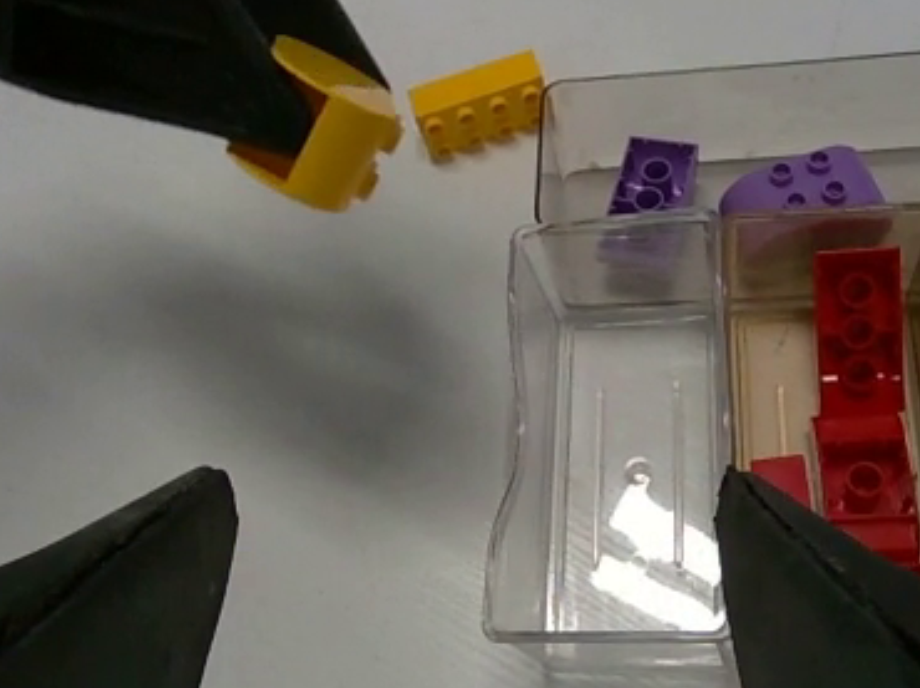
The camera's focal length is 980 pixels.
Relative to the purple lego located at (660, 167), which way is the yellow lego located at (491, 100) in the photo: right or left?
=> Left
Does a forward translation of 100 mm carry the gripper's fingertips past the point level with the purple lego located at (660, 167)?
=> No
